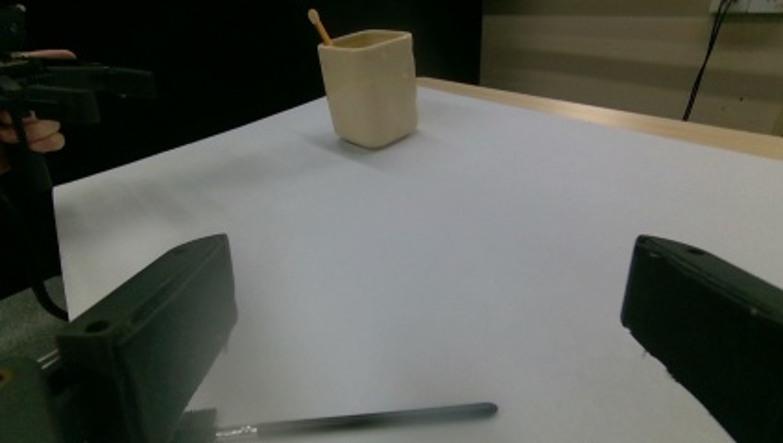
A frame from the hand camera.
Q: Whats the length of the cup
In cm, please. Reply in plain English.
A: At full length, the cup measures close to 13.9cm.
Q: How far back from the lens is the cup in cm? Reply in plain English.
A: The depth of the cup is 39.5cm.
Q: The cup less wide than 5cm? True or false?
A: False.
